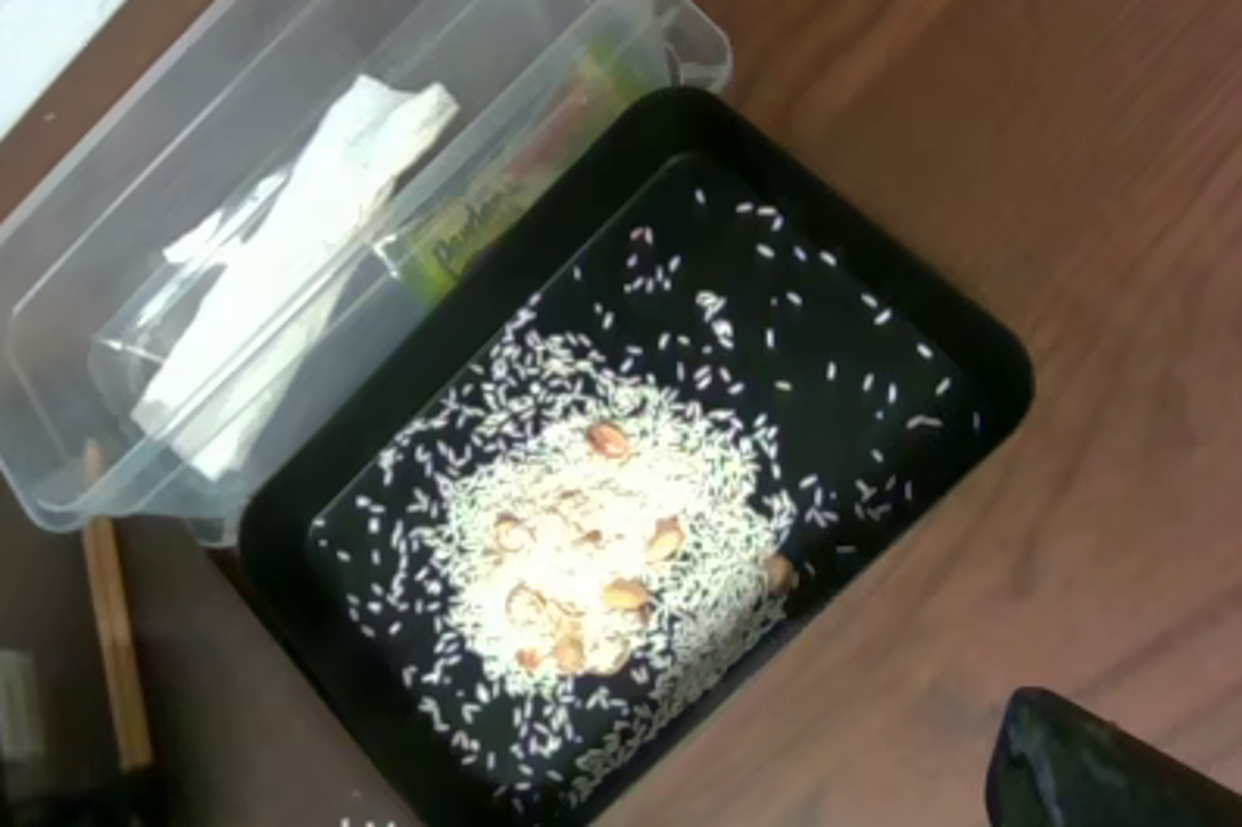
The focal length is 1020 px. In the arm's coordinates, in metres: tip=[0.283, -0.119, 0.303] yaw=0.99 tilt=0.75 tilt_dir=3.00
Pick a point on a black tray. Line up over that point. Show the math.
Black tray: at (956, 347)
Spot straight below the gripper: (786, 679)
Offset right in the image ~ 0.067 m
Offset up in the image ~ 0.120 m
Image right, in the arm's axes = (cos(yaw), sin(yaw)) = (cos(0.99), sin(0.99)) = (0.549, 0.836)
Image up, in the arm's axes = (-sin(yaw), cos(yaw)) = (-0.836, 0.549)
Move = offset right * image right + offset up * image up = 0.067 * (0.549, 0.836) + 0.120 * (-0.836, 0.549) = (-0.064, 0.122) m
New position = tip + move = (0.283, -0.119) + (-0.064, 0.122) = (0.219, 0.003) m
Distance to move = sqrt((-0.064)**2 + 0.122**2) = 0.138 m
Already lined up (within 0.02 m)? 0.138 >= 0.02, so no
